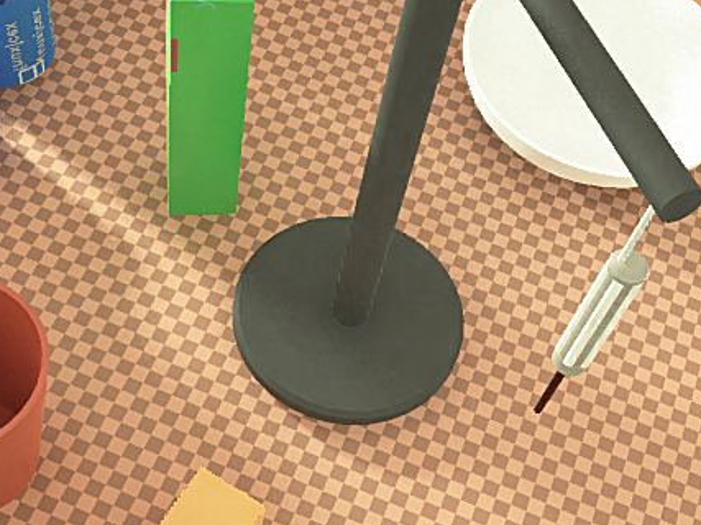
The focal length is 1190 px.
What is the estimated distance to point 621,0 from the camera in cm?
78.2

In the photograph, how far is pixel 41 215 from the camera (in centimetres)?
67.0

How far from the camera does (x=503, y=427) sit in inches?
25.10

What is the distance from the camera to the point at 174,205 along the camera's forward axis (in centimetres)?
67.3

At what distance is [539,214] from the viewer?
2.354 ft

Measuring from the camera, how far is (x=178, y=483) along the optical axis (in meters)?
0.596

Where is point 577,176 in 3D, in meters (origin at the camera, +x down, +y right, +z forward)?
(-0.049, 0.130, 0.686)

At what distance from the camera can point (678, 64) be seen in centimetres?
77.1

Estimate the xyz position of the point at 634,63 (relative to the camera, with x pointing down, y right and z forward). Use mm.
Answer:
(-129, 185, 782)

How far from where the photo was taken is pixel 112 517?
0.582 meters

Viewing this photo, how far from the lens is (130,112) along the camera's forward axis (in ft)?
2.353

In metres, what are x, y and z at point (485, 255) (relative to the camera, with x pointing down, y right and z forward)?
(-0.004, 0.079, 0.696)
